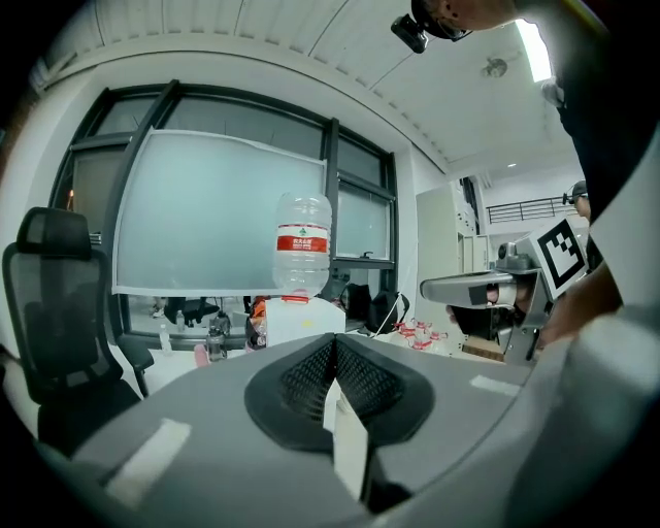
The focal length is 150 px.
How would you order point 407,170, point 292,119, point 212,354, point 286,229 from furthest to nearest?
point 407,170
point 292,119
point 212,354
point 286,229

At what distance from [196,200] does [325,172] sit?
1064 millimetres

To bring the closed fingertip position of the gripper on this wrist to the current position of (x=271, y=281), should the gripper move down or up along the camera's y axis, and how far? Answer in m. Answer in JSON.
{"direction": "down", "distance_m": 0.097}

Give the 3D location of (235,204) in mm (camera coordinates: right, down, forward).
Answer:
(-686, -405, 975)

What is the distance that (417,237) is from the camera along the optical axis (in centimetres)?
151.1

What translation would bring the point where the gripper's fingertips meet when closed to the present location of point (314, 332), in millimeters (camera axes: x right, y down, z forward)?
(-71, 202, 415)

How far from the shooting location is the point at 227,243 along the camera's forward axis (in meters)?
0.960

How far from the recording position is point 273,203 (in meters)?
1.122

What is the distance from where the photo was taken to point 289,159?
1.166 metres

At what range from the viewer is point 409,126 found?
4.858 ft

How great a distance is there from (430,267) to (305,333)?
1.387 metres

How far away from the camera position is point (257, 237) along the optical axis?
1070 mm

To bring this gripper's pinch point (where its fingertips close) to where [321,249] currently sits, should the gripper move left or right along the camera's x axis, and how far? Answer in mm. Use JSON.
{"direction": "left", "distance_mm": 47}

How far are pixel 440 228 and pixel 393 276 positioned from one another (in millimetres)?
728

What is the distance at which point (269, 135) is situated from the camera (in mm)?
1118

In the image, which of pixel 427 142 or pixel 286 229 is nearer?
pixel 286 229

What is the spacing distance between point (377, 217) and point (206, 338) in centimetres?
185.4

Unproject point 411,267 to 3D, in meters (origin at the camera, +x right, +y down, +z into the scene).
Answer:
(0.844, 0.068, 1.528)

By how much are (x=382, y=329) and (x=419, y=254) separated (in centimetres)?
84.7

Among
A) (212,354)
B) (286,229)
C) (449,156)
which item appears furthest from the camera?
(449,156)

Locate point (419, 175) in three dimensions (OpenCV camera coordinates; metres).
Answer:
(1.069, -1.044, 1.615)

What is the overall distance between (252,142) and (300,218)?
3.407ft

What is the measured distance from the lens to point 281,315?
49.6 cm

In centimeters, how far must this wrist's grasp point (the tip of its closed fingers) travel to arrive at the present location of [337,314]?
48.4

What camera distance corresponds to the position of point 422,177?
1655 mm

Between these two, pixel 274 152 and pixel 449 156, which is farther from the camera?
pixel 449 156

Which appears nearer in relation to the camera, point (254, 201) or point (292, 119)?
point (254, 201)
